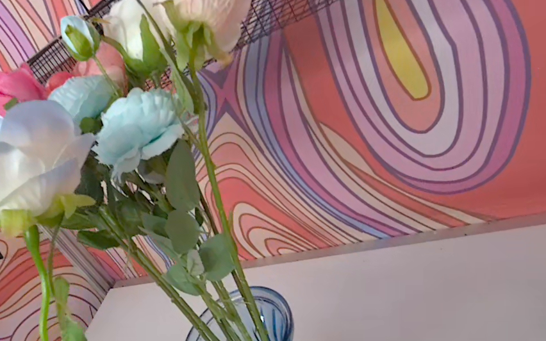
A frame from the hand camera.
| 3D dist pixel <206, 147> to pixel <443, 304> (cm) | 38.6 |
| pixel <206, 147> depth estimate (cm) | 30.4 |
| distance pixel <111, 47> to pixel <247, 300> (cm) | 22.2 |
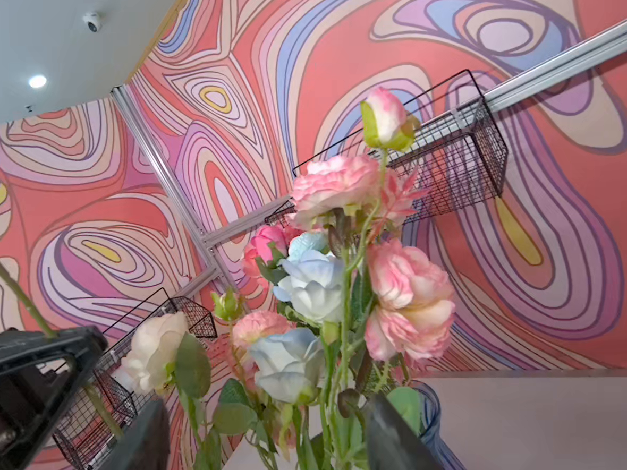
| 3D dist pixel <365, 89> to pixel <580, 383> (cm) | 58.0 |
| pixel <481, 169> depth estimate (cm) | 64.5 |
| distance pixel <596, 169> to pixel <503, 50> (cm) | 20.8 |
